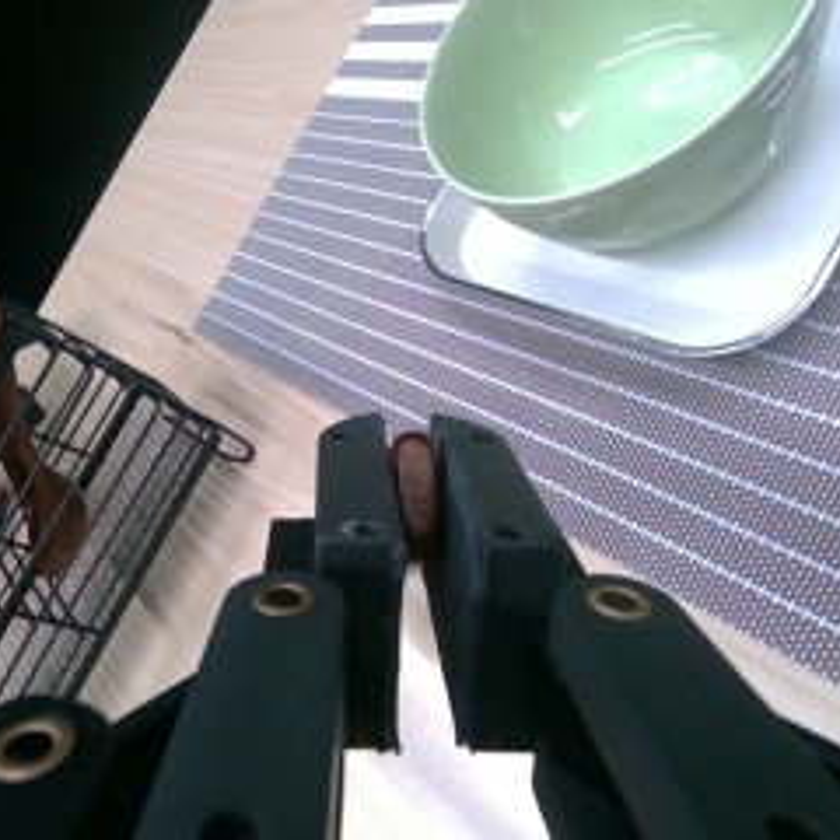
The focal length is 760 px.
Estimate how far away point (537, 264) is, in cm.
29.0
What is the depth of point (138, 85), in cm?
80.5
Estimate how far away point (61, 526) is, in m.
0.347
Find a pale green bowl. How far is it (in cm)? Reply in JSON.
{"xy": [614, 106], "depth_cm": 27.7}
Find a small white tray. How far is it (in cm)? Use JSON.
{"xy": [701, 292], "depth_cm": 24.4}
